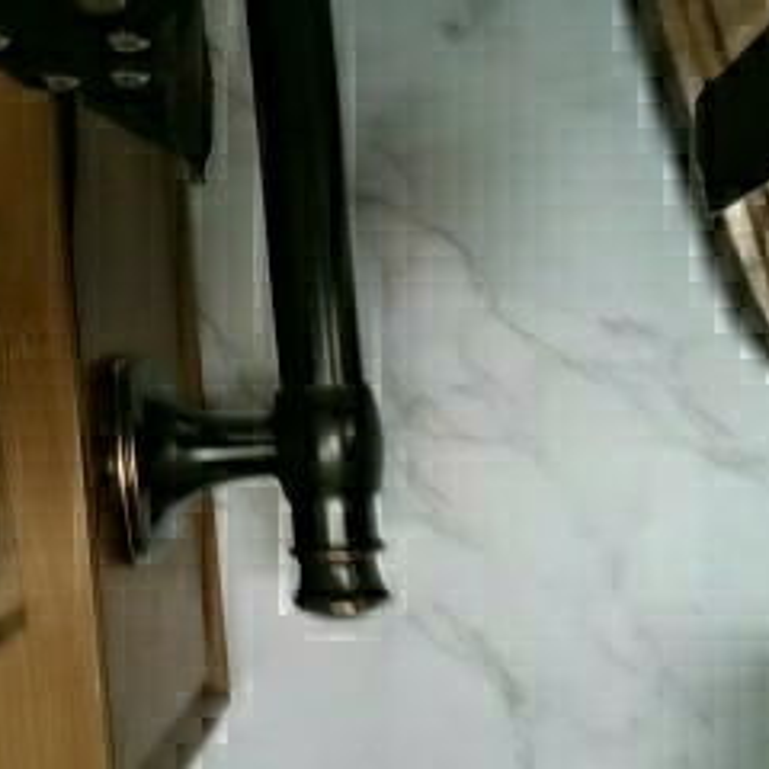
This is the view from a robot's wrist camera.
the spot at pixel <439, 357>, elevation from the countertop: 0 cm
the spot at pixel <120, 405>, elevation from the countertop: 10 cm
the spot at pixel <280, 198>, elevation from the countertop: 8 cm
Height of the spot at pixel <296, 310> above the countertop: 8 cm
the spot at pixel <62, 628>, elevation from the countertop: 13 cm
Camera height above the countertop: 32 cm
